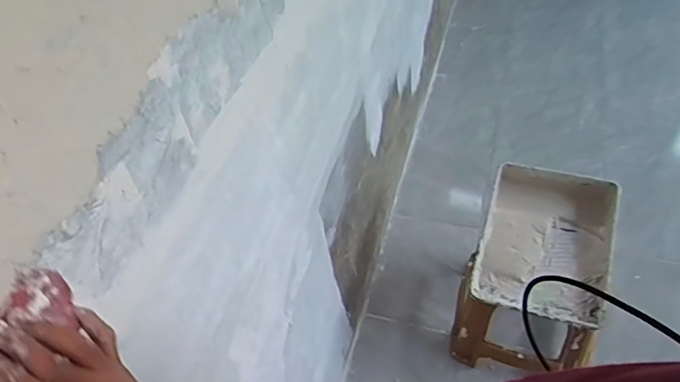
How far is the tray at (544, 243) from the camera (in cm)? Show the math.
Edges: (565, 172), (535, 314)
Actual size ≈ 33.6 cm
Apparent size = √((565 − 535)² + (314 − 172)²) = 145 px
Focal length ≈ 520 px
Depth = focal length × actual size ÷ apparent size = 520 × 33.6 ÷ 145 = 120.5 cm
